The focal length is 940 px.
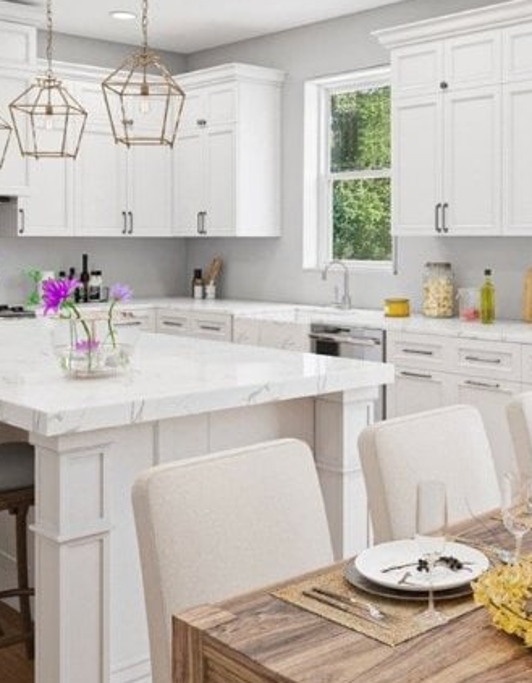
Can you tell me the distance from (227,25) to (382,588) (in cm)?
515

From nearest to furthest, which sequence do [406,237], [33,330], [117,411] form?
[117,411]
[33,330]
[406,237]

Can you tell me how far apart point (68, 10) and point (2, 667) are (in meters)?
4.04

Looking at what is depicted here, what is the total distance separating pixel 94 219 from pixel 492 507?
4.50 metres

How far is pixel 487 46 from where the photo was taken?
4.56m

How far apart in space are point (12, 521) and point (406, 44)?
317 centimetres

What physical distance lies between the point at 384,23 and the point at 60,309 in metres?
3.42

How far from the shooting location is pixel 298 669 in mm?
1305

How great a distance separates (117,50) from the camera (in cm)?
660

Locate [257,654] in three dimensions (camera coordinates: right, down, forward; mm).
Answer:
(-10, 434, 1353)

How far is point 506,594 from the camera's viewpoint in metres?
1.42

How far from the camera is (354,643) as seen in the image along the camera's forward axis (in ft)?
4.54

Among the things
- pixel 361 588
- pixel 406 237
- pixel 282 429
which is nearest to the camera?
pixel 361 588

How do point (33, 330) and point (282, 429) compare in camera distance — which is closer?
point (282, 429)

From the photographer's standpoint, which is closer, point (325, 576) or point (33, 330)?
point (325, 576)

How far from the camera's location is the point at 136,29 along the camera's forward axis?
246 inches

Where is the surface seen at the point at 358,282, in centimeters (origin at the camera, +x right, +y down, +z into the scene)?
(58, -38, 591)

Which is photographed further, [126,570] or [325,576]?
[126,570]

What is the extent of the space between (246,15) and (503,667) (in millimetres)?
5140

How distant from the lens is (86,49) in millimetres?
6440

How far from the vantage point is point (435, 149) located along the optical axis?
4.88 meters

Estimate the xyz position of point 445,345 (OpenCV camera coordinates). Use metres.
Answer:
(0.87, 0.02, 4.51)

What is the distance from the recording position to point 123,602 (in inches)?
105
